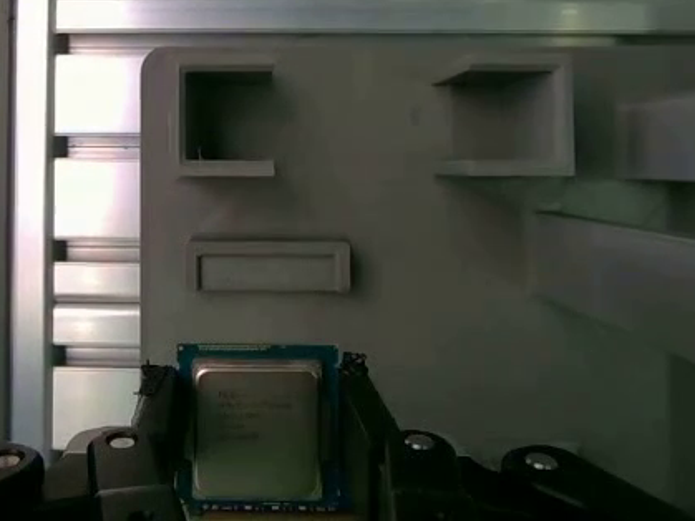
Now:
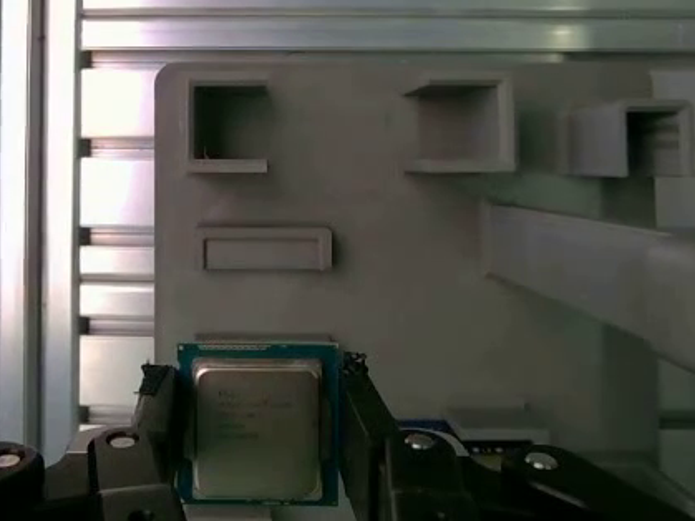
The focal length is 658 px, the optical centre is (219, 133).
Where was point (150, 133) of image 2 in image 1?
[135, 129]
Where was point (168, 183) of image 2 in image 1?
[156, 188]
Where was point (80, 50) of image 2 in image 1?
[54, 33]
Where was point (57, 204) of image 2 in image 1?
[27, 213]
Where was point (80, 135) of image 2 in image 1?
[54, 131]
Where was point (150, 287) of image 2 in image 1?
[135, 310]
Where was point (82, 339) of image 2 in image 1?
[55, 370]
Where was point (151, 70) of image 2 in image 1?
[137, 56]
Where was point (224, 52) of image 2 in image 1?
[222, 34]
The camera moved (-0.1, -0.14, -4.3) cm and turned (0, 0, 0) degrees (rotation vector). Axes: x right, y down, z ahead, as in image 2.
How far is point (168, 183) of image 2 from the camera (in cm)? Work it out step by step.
Match in image 1: (156, 188)
Lens distortion: small
Without the rotation = (156, 188) rotated by (0, 0, 0) degrees = (156, 188)
Disparity in x = 156 - 168 = -12 px
Pixels from centre = 156 - 219 = -63 px
Depth = (focal length * move right - pixels from centre * move ahead) / disparity = (658 * (-0.1) - (-63) * (-4.3)) / (-12) = (-65.8 - 270.9) / (-12) = -336.7 / (-12) = 28.1 cm
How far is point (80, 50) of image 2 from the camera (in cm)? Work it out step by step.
Match in image 1: (54, 33)
Lens distortion: small
Without the rotation = (54, 33) rotated by (0, 0, 0) degrees = (54, 33)
Disparity in x = 54 - 80 = -26 px
Pixels from centre = 54 - 219 = -165 px
Depth = (focal length * move right - pixels from centre * move ahead) / disparity = (658 * (-0.1) - (-165) * (-4.3)) / (-26) = (-65.8 - 709.5) / (-26) = -775.3 / (-26) = 29.8 cm
